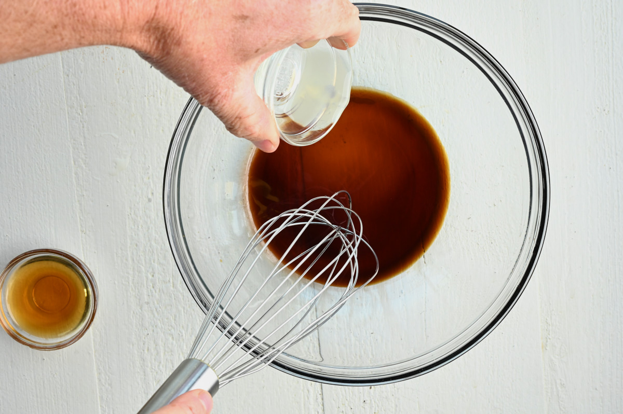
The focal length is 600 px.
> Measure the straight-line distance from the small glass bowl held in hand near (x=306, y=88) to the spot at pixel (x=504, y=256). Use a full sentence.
In the real scene, the small glass bowl held in hand near (x=306, y=88) and the spot at pixel (x=504, y=256) are separated by 5.5 inches, point to point.
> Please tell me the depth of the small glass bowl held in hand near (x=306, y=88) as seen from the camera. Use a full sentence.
From the lens, the small glass bowl held in hand near (x=306, y=88) is about 12.8 inches away.
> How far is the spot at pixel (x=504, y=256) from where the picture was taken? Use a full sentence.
From the look of it, the spot at pixel (x=504, y=256) is 12.8 inches from the camera.
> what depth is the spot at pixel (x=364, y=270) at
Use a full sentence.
The scene depth at the spot at pixel (x=364, y=270) is 13.5 inches.
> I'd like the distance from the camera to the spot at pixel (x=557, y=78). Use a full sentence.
The camera is separated from the spot at pixel (x=557, y=78) by 13.7 inches.
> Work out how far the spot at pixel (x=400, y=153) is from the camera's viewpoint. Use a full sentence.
The distance from the camera to the spot at pixel (x=400, y=153) is 13.4 inches.
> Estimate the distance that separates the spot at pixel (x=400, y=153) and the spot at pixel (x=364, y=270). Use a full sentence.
From the spot at pixel (x=400, y=153) to the spot at pixel (x=364, y=270) it is 2.7 inches.
